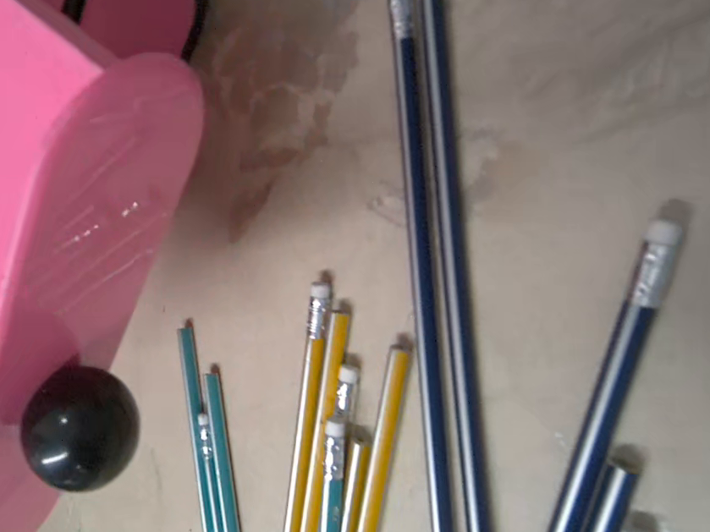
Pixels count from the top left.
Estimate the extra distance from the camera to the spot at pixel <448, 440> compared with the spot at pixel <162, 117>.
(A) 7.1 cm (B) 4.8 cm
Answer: (A)
